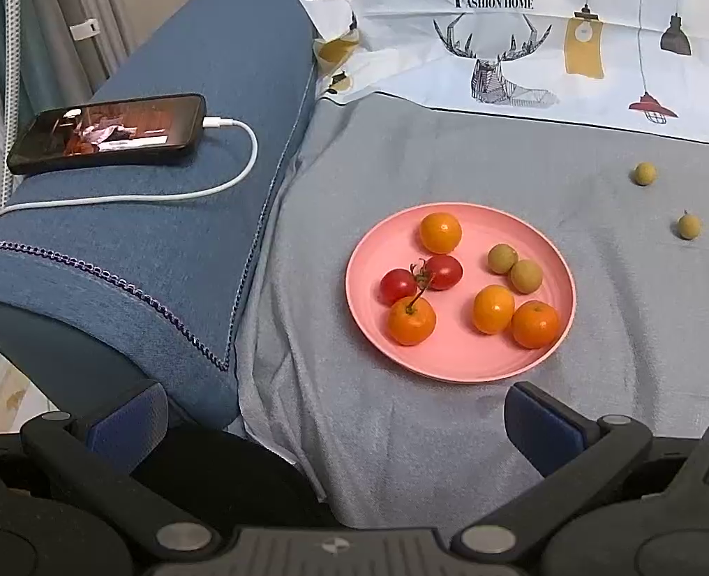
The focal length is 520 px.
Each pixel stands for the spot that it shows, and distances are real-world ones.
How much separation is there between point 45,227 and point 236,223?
0.161 m

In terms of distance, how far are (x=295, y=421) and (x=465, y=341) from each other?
15.3cm

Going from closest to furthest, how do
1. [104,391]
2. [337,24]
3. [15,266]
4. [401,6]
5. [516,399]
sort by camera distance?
[516,399] < [15,266] < [104,391] < [337,24] < [401,6]

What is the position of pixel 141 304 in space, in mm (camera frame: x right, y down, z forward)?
(-131, 11, 300)

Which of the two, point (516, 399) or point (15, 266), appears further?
point (15, 266)

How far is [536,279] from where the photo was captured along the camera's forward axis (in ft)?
1.453

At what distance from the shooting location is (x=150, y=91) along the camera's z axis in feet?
1.405

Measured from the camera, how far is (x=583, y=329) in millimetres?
426

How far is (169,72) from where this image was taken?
0.451m

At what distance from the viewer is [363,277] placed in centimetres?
46.2

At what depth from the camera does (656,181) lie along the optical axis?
54.7 cm

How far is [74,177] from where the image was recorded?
33.7cm

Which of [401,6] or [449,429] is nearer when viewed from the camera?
[449,429]

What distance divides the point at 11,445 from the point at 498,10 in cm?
80.1

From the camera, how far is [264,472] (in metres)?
0.355

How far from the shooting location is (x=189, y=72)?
45.6cm

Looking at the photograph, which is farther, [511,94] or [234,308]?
[511,94]

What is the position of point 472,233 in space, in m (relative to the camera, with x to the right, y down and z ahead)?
(0.115, -0.053, 0.497)

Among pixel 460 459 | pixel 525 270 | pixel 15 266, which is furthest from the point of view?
pixel 525 270

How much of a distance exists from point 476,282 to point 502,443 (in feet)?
0.508

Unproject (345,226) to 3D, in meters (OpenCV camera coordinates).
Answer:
(-0.009, -0.060, 0.507)

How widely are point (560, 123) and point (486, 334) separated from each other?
0.368 metres

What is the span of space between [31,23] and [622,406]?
0.982 metres
